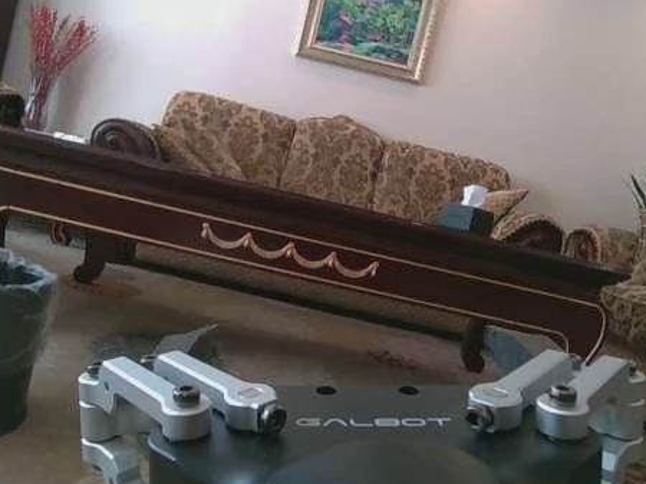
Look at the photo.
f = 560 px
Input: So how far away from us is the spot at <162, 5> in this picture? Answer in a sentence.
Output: Its depth is about 3.47 m.
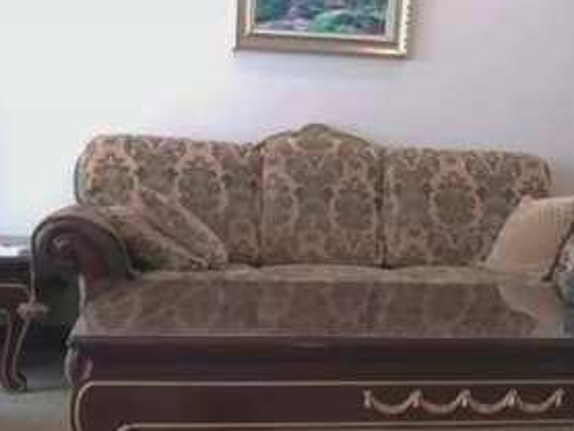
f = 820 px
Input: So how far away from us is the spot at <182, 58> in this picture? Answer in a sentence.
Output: Its depth is about 3.73 m.
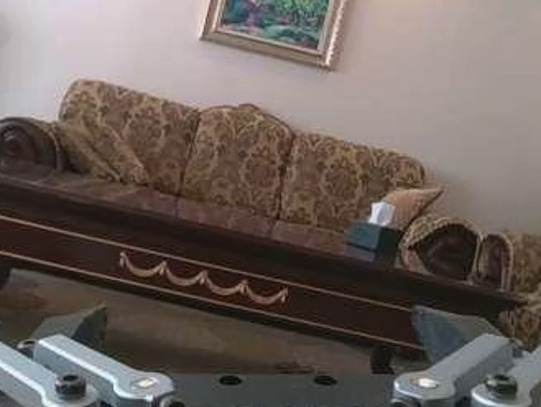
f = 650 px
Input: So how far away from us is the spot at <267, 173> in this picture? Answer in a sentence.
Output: Its depth is about 3.54 m.
